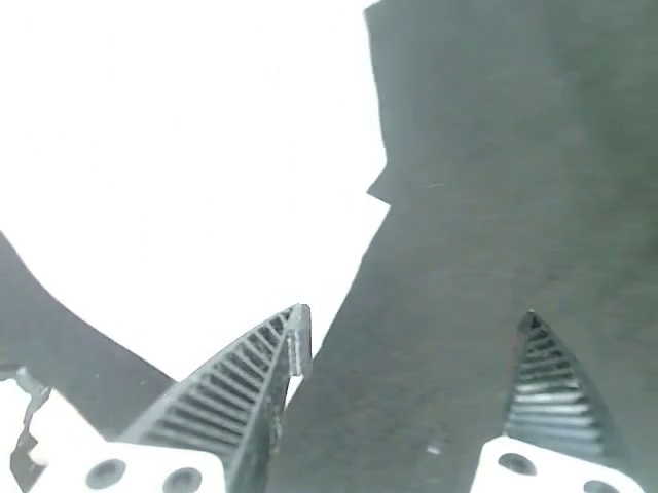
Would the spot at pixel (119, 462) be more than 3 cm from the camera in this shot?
yes
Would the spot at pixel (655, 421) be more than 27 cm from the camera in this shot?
no
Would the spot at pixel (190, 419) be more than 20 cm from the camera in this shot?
no
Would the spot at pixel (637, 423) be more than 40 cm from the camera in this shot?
no
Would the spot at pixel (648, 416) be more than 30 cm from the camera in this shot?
no
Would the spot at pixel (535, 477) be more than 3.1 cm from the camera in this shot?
yes
